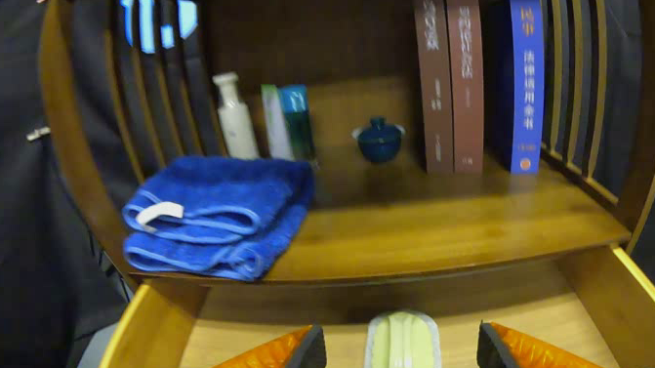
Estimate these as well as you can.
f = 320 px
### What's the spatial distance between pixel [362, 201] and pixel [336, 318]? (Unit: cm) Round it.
16 cm

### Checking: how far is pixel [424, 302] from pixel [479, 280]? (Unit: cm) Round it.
8 cm

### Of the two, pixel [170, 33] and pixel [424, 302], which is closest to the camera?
pixel [424, 302]

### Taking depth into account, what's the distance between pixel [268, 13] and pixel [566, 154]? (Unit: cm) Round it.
52 cm

